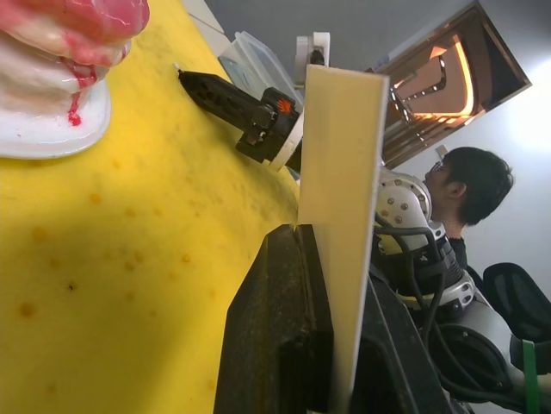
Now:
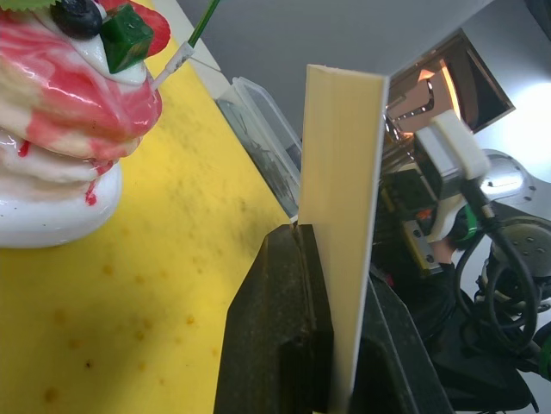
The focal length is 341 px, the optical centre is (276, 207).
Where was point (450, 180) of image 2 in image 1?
moved
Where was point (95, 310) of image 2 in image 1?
[80, 234]
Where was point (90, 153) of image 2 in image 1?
[65, 50]
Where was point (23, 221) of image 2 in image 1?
out of view
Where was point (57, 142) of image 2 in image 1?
[23, 28]
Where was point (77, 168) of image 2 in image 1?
[53, 72]
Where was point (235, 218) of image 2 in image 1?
[237, 170]
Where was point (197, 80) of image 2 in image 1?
[198, 35]
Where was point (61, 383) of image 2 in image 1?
[38, 299]
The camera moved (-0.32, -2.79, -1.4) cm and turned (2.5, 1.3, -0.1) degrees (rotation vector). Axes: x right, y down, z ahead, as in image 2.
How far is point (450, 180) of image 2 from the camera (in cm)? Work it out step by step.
Match in image 1: it moved, so can't triangulate
Depth: about 18.9 cm
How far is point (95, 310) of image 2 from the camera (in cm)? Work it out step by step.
Match in image 1: (80, 234)
Lens distortion: small
Without the rotation = (80, 234) rotated by (-2.5, -1.3, 0.1) degrees = (69, 249)
Parallax in y = 249 - 310 = -61 px
Pixels from centre = 249 - 207 = 42 px
Depth = (focal length * move down - pixels from centre * move ahead) / parallax = (341 * (-2.79) - 42 * (-1.4)) / (-61) = (-951.39 - (-58.8)) / (-61) = -892.59 / (-61) = 14.6 cm
